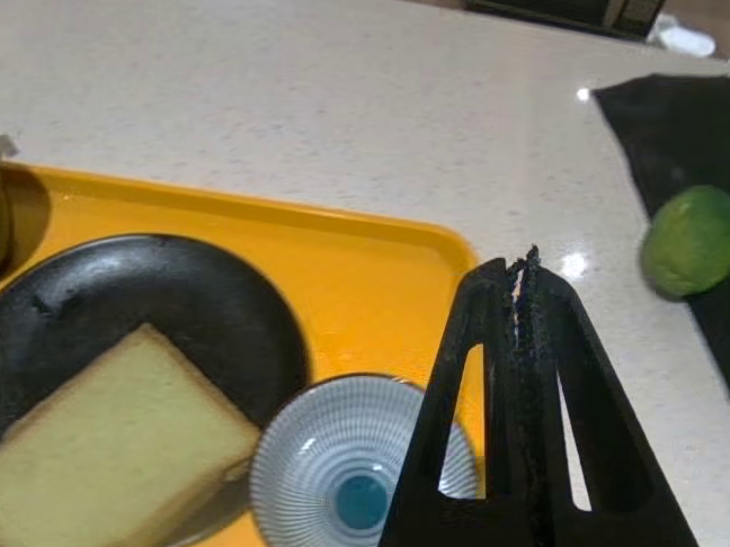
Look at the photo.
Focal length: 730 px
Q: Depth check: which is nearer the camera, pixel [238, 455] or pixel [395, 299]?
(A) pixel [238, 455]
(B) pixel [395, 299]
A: A
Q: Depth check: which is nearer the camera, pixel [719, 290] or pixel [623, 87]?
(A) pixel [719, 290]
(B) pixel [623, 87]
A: A
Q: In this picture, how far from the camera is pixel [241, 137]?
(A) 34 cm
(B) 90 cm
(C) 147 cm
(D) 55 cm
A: D
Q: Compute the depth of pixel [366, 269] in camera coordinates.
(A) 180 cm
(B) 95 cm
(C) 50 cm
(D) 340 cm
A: C
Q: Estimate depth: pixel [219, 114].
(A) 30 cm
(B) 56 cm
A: B
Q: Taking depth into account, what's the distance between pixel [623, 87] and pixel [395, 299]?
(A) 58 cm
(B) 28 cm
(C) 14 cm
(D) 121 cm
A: B
